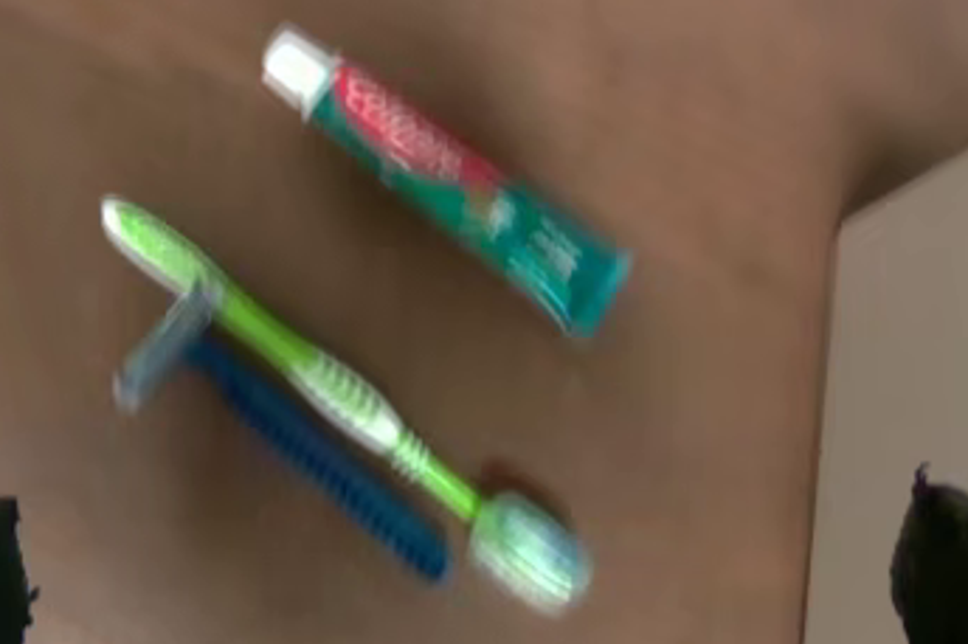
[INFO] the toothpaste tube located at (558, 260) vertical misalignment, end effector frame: 8 cm down
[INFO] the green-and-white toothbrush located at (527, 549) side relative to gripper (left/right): right
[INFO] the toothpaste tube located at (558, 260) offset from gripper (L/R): 4 cm to the right
